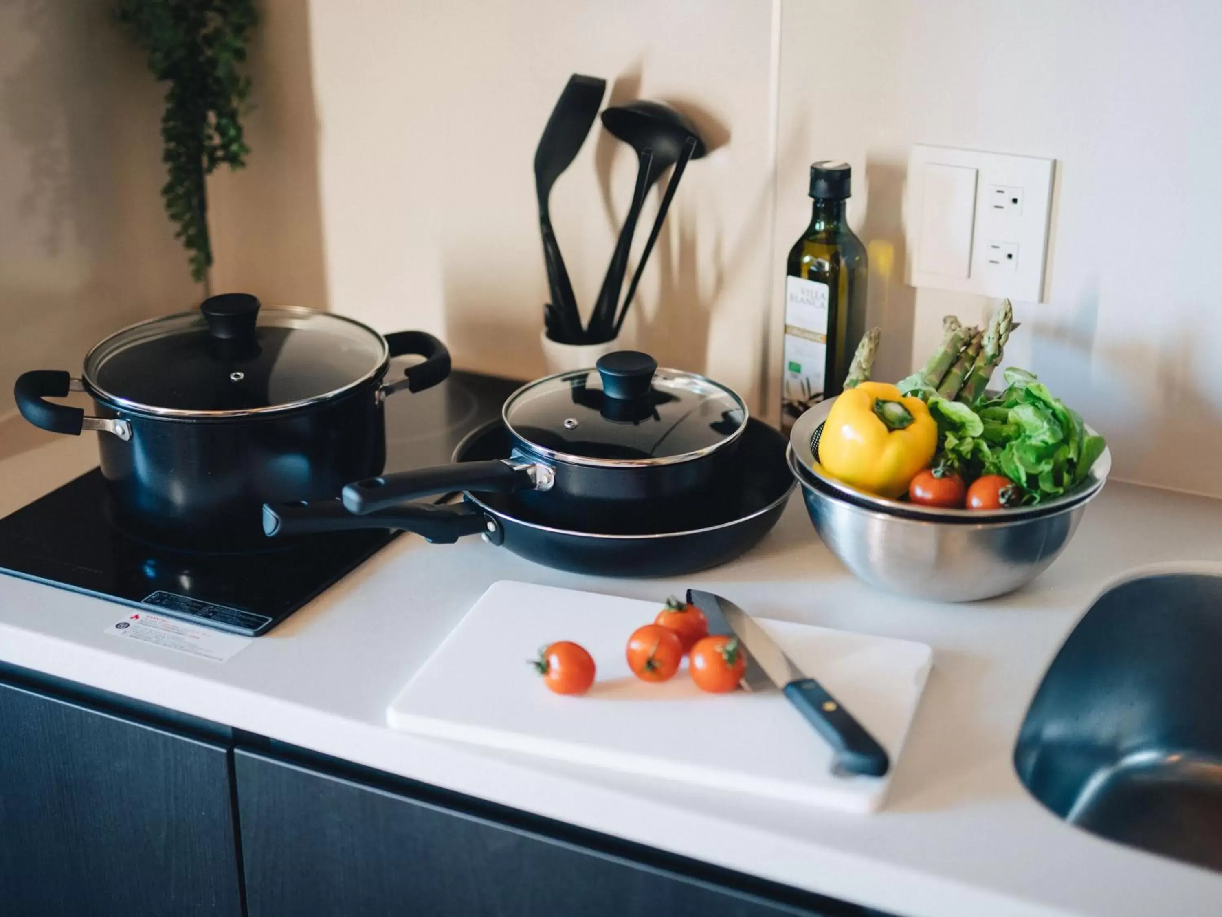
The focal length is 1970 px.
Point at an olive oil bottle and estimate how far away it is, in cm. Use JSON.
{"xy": [823, 298], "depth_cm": 157.0}
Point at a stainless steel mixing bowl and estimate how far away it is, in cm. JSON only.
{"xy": [939, 544], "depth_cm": 136.3}
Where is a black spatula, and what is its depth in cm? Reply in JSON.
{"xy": [545, 176], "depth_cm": 167.5}
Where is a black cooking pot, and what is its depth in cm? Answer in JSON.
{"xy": [231, 411], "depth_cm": 144.0}
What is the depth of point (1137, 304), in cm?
151.6
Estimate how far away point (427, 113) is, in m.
1.77
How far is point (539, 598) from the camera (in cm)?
141.5
